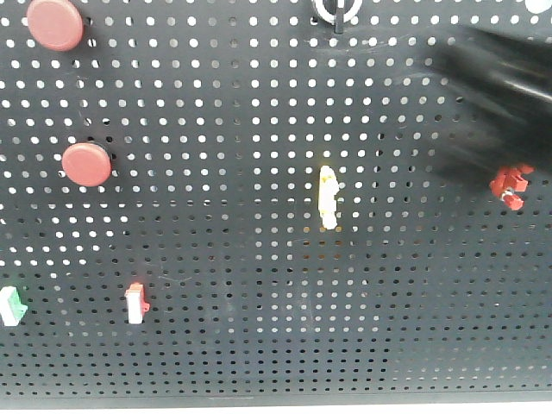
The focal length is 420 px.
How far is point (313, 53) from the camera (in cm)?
34.3
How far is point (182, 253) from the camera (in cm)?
42.4
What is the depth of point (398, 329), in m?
0.47
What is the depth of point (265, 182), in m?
0.39
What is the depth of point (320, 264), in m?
0.43
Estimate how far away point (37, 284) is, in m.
0.43
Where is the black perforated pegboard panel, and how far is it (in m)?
(203, 202), 0.399 m
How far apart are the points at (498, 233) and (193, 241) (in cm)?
30.3
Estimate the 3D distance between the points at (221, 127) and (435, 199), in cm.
21.3
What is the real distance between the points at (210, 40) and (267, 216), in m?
0.17
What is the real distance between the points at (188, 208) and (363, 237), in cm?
17.3
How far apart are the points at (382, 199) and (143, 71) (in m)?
0.24
